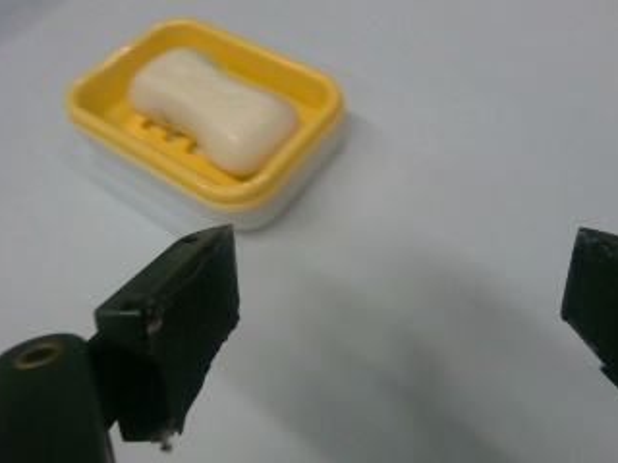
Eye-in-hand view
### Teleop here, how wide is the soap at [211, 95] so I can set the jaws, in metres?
0.038 m, roughly.

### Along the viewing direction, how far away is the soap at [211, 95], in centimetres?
20.4 cm, roughly.

